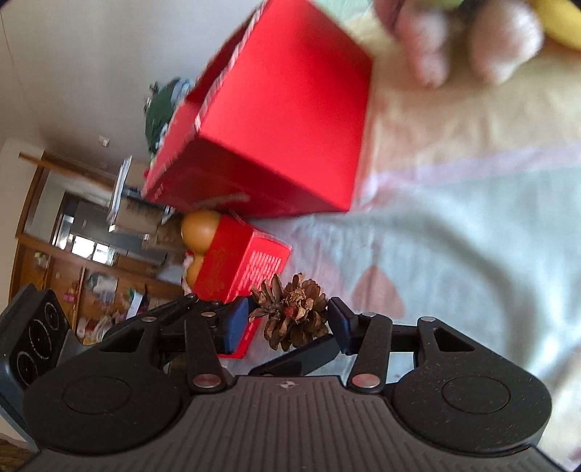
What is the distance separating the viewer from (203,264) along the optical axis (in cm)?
29.3

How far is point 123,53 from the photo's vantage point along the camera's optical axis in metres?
0.71

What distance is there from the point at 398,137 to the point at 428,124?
28 millimetres

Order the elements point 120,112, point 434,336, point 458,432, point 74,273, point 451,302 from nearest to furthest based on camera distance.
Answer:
point 458,432
point 434,336
point 451,302
point 120,112
point 74,273

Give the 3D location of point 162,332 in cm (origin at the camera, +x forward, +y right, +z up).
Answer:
(8.1, -4.3, -3.3)

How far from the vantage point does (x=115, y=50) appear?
0.69 metres

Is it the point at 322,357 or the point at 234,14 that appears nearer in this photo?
the point at 322,357

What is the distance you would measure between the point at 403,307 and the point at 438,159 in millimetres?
99

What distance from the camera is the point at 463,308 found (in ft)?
0.39

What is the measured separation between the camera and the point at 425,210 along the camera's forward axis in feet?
0.51

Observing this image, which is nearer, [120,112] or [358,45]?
[358,45]

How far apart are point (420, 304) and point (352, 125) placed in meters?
0.16

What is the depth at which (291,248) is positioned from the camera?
0.825 feet

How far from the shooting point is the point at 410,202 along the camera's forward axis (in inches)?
6.56

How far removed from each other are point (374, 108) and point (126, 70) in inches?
43.59

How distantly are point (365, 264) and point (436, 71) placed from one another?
15.3 centimetres

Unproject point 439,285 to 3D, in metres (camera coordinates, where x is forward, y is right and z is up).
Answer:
(0.135, 0.085, -0.028)

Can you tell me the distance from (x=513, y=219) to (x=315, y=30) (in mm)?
217

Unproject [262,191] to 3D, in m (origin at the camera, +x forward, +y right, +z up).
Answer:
(0.211, -0.021, 0.035)

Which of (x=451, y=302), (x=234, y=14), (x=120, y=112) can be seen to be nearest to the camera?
(x=451, y=302)

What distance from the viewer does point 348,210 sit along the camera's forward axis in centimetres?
21.0

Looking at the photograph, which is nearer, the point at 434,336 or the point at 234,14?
the point at 434,336

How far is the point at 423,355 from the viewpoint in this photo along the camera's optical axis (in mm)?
65
